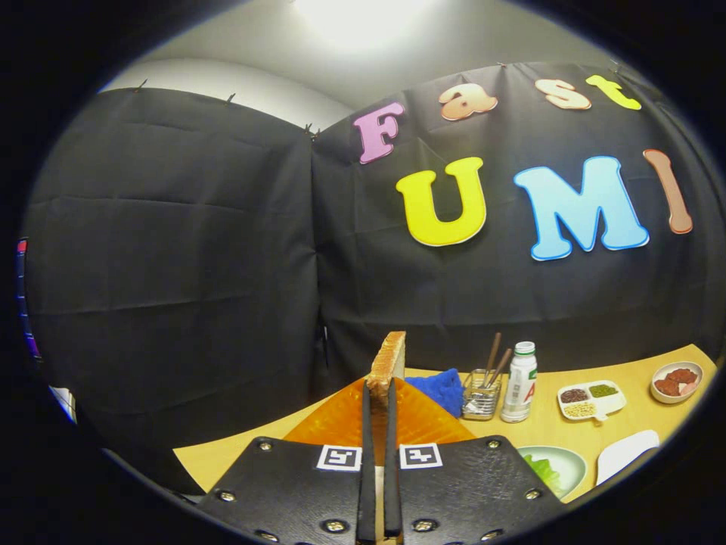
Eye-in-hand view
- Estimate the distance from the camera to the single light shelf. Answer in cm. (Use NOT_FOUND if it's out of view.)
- NOT_FOUND
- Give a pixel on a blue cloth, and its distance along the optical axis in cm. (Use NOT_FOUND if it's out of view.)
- (441,387), 46.5 cm
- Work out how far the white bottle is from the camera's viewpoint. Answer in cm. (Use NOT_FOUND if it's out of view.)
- ~33.6 cm.
